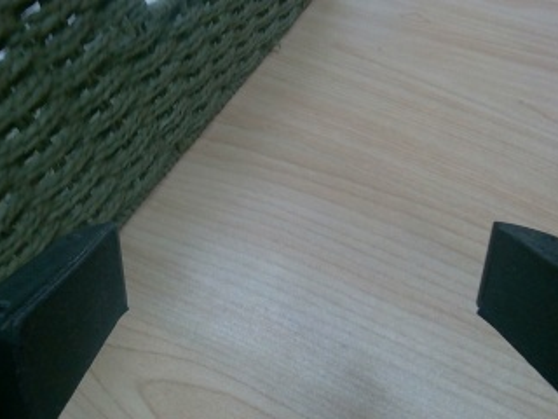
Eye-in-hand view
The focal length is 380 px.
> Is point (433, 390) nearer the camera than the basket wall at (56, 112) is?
No
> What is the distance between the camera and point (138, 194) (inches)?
Roughly 6.7 inches
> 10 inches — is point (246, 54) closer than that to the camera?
Yes
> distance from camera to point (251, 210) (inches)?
Roughly 7.1 inches
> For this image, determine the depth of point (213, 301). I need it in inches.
Roughly 6.2 inches
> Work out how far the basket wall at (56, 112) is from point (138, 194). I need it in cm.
Roughly 5.8 centimeters
